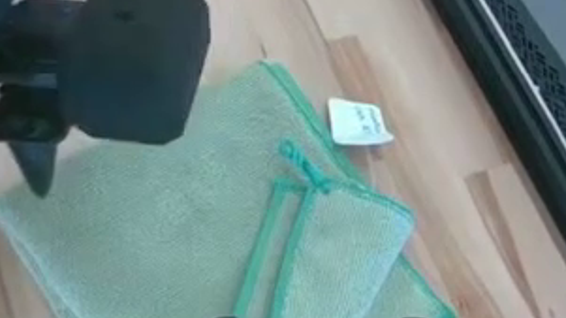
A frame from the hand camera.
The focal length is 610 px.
- Need to know how much deeper the white tag seen at (358, 121) is than the surface at (173, 47). Round it. Don't use digits.
- Nineteen centimetres.
- how far between the white tag seen at (358, 121) and the surface at (384, 128)
Round it. Don't use digits.
- Two centimetres.
- What is the distance between the camera and the surface at (407, 140)? Round it. Don't use digits.
- Thirty-nine centimetres.
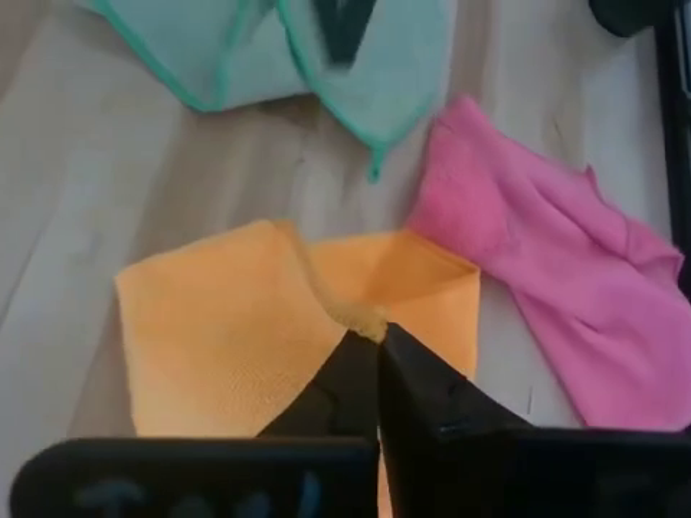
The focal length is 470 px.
- Need to know how much deeper the surface at (621, 135) is than the surface at (441, 184). Round it. Don't use digits.
- Twelve centimetres.
- how far between the surface at (631, 334) and the green towel seen at (248, 58)
Round it. Don't use digits.
- Thirty-one centimetres.
- What is the distance between the camera and the green towel seen at (248, 58)? Round it. Don't use digits.
- Twenty-eight centimetres.
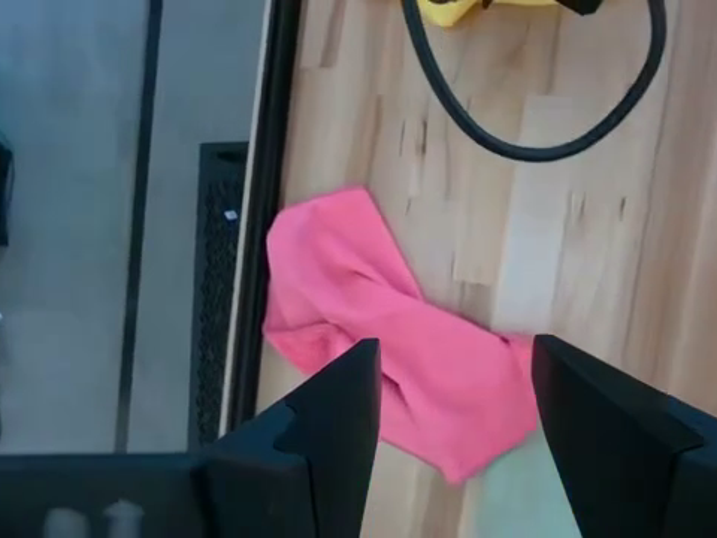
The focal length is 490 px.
- how far between the pink cloth seen at (439, 377) and the surface at (296, 280)
Round it. Don't use digits.
- Fifteen centimetres.
- What is the distance between the camera and the surface at (96, 32)? Round it. Don't use digits.
- Two hundred centimetres.
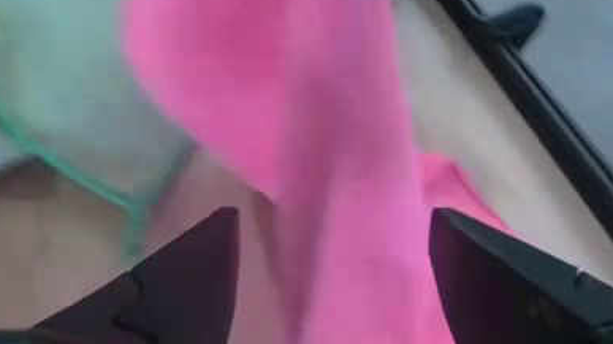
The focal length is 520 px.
- how far between the surface at (110, 40) and the surface at (545, 48)
Round it. Don't use digits.
- Two hundred fifty-one centimetres.
- What is the distance between the camera and the surface at (53, 57)? Round it. Don't use digits.
- Twenty-four centimetres.
